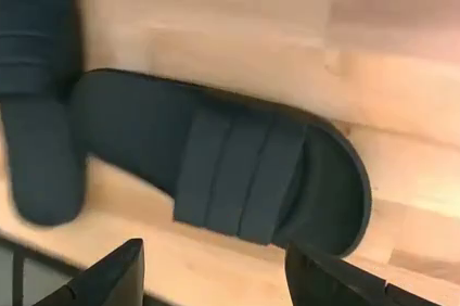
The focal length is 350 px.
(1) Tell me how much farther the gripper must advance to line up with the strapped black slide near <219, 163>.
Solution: Approximately 11.7 cm.
